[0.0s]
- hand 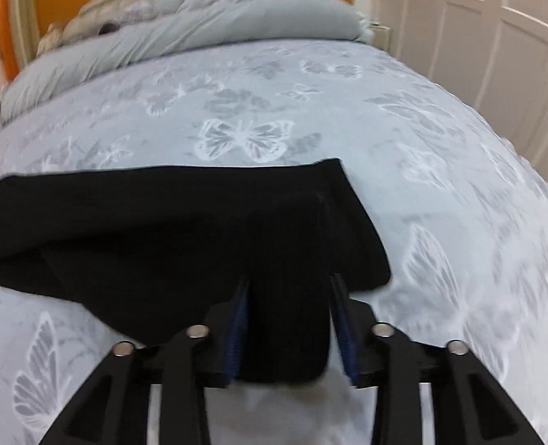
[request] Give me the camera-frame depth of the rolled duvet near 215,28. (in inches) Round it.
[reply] 24
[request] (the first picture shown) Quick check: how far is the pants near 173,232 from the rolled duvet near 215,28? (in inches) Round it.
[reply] 29
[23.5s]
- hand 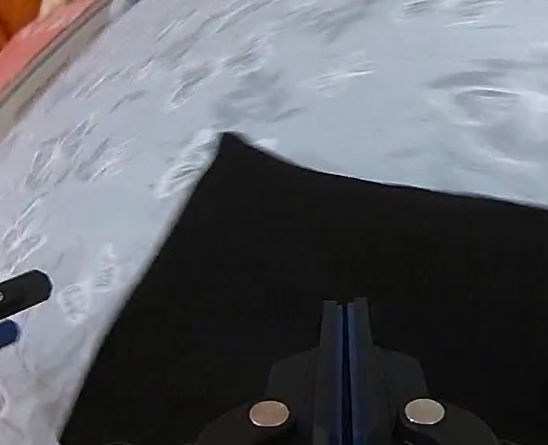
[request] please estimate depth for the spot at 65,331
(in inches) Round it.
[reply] 15
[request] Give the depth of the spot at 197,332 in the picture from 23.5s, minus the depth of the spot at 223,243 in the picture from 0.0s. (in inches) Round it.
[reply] 5
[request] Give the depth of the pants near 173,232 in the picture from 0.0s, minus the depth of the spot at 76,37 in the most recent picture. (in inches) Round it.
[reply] -65
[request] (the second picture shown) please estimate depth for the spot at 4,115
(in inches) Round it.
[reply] 64
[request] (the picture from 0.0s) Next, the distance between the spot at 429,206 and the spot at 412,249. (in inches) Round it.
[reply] 2
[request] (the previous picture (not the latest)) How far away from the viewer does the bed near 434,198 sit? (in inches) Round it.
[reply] 8
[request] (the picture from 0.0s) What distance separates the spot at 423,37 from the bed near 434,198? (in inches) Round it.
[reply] 61
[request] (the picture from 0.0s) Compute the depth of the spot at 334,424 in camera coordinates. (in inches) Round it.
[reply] 4
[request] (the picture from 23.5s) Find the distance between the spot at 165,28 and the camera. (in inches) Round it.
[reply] 34
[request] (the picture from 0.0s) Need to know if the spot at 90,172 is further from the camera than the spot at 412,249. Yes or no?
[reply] yes
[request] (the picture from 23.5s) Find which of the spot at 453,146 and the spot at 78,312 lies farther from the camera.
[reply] spot at 78,312
